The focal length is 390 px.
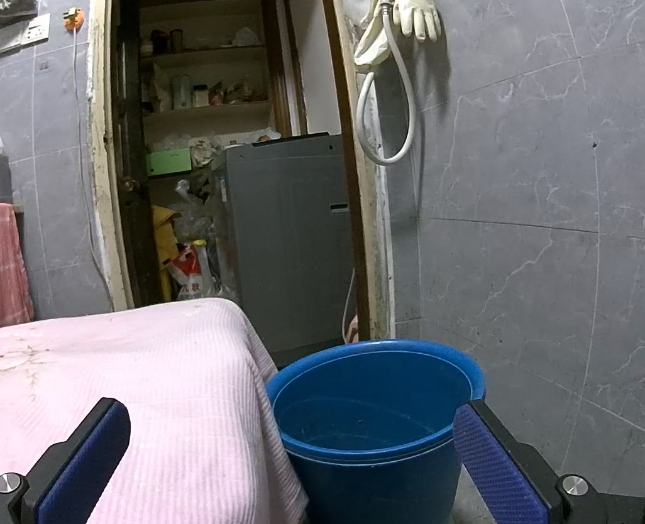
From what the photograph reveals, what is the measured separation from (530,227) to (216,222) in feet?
4.384

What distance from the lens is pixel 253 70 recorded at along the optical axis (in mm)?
2140

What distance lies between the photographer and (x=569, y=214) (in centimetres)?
58.3

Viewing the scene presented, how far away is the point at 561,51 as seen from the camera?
1.661 feet

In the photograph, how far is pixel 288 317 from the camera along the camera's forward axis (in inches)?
55.50

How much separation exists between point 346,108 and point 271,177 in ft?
1.263

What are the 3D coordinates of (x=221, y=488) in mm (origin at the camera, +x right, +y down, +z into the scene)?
(-62, 144, 209)

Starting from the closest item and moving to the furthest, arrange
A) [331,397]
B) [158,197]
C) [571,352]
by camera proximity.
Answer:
[331,397] < [571,352] < [158,197]

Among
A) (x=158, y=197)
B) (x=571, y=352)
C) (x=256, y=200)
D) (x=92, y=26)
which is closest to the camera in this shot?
(x=571, y=352)

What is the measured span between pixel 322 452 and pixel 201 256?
1.649 m

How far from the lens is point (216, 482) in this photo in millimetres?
212

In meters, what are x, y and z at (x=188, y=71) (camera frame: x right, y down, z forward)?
(-0.775, -1.161, 2.028)

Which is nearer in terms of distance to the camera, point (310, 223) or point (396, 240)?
point (396, 240)

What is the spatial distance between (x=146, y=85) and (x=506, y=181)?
2.027 metres

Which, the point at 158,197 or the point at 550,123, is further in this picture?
the point at 158,197

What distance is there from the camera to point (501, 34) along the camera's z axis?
2.071ft

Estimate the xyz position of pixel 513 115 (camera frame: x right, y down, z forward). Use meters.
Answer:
(0.385, -0.296, 0.668)

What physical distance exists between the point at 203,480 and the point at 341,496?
19.0cm

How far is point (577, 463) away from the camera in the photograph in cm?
55.6

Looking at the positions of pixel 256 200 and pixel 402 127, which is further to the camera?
pixel 256 200

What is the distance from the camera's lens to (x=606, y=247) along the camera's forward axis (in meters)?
0.511

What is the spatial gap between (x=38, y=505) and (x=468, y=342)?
98.1cm

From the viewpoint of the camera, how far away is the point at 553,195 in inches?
24.14
